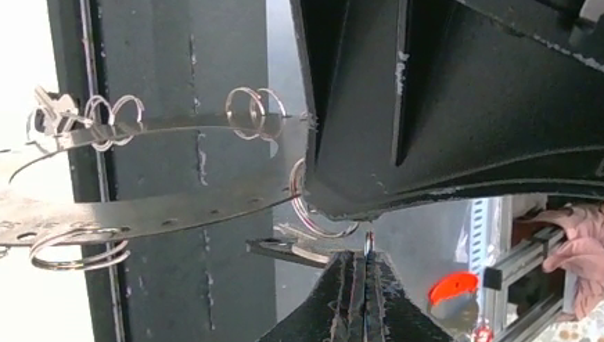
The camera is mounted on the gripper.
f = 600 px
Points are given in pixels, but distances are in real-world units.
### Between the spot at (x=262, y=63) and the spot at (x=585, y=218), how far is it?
~735 mm.

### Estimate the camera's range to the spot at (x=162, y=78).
~403 mm.

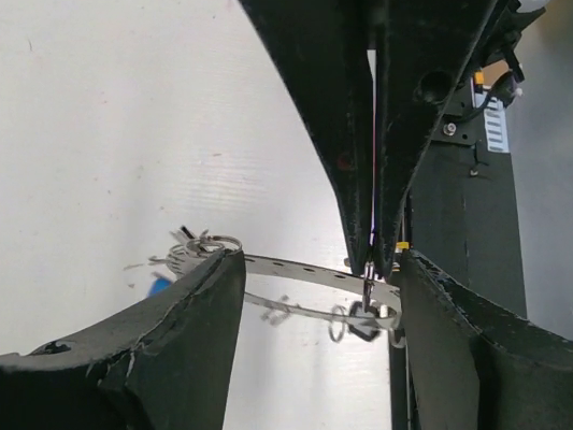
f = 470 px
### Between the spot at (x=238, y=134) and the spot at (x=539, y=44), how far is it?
~418 mm.

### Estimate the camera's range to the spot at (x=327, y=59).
~103 mm.

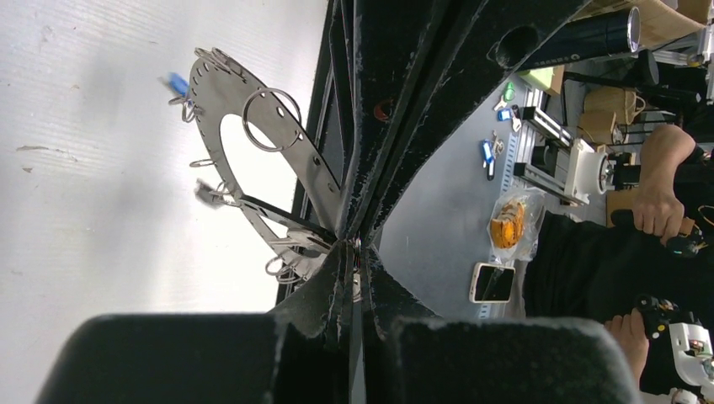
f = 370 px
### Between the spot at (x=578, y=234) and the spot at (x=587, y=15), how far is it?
~626 mm.

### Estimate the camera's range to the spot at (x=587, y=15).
~637 mm.

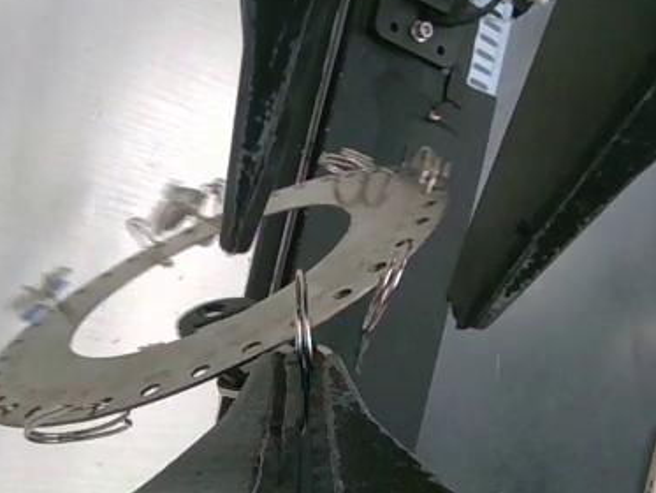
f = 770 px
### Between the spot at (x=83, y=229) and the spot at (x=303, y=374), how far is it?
~297 mm.

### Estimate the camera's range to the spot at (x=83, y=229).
~396 mm.

